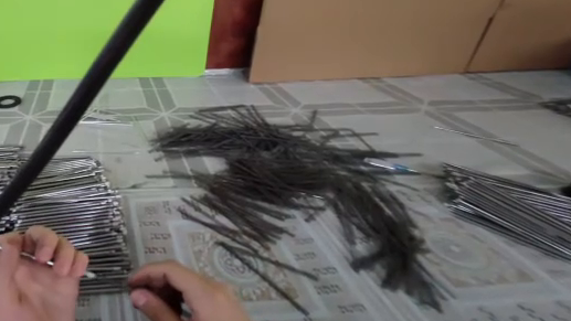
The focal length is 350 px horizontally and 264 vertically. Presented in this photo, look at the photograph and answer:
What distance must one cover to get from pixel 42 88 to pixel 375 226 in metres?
0.66

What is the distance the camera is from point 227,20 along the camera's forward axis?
2.646 feet

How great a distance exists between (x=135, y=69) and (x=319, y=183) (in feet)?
1.65

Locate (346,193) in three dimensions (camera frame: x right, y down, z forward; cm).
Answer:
(7.3, 5.3, 61.7)

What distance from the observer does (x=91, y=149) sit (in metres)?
0.54

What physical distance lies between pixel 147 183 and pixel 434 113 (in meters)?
0.67

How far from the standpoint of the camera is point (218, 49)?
863mm

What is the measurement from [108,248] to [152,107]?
39.2 centimetres

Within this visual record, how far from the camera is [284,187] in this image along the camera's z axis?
0.57 metres

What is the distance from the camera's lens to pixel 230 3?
775 mm

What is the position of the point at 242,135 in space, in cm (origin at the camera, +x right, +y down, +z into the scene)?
(-6.0, -4.8, 64.8)

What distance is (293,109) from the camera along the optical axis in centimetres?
82.7

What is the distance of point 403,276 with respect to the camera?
0.53 meters

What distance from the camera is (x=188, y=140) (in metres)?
0.61

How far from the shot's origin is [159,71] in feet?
2.65

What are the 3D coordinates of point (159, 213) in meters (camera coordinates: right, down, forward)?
(-0.150, 0.099, 0.481)
